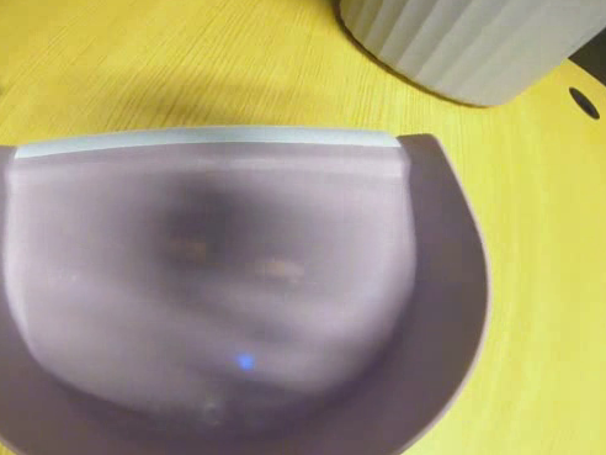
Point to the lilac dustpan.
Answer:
(206, 297)

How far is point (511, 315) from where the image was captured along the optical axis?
0.671ft

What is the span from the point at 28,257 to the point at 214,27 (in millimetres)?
212

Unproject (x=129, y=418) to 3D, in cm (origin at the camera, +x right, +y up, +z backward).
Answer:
(-6.2, -8.0, -11.9)

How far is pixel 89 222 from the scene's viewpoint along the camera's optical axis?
144mm

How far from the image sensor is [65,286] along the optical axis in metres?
0.13

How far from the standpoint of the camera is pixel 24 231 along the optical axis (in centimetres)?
13.6

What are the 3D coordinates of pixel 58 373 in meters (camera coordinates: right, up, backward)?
(-0.091, -0.062, -0.119)

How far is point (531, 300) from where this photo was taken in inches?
8.36

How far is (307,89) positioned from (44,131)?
0.16 meters

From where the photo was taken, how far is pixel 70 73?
7.88 inches

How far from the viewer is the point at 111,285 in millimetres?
139

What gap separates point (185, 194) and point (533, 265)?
213 mm

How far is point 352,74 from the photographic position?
247 millimetres

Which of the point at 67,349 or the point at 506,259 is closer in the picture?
the point at 67,349

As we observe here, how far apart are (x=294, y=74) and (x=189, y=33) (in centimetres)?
8.0

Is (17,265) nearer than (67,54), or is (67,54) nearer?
(17,265)
